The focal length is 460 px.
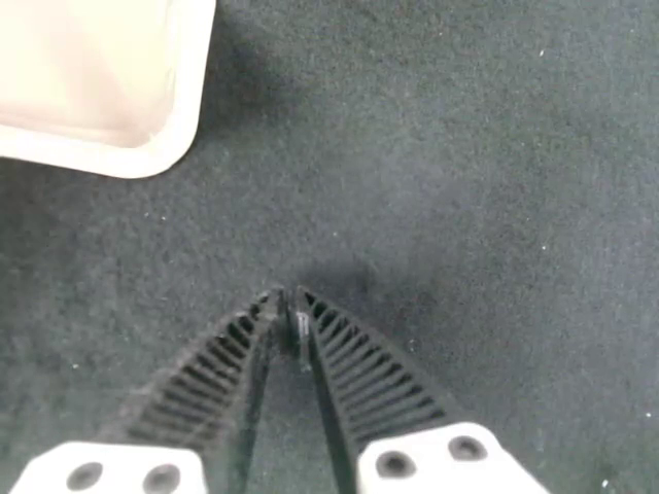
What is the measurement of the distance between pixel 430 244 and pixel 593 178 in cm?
6.8

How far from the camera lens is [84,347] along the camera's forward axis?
127 millimetres

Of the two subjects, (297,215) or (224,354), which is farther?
(297,215)

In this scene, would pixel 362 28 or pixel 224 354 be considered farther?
pixel 362 28

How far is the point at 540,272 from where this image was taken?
161 mm

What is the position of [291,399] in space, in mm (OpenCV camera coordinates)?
(-14, 45, 138)

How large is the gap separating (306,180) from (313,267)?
27mm

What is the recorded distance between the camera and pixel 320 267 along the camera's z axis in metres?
0.144

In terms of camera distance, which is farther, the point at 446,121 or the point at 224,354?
the point at 446,121

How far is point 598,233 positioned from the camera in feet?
0.547

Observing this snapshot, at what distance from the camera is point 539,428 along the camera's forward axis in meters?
0.156

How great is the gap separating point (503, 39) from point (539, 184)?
0.172 feet

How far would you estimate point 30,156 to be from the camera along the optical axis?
0.397 feet

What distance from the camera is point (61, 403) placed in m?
0.125

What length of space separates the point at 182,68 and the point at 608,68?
151 mm

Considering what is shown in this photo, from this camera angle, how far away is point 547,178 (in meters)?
0.164

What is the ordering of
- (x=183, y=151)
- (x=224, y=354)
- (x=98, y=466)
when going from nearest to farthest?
(x=98, y=466) → (x=224, y=354) → (x=183, y=151)

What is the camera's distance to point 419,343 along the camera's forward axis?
0.490 ft

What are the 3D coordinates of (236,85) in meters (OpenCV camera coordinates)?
(-0.032, -0.049, 0.142)

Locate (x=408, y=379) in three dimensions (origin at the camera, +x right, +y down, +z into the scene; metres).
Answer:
(0.014, 0.027, 0.095)

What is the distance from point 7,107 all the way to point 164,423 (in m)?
0.100

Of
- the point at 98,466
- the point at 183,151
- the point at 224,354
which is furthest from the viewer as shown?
the point at 183,151

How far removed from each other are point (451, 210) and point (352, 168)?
36 mm
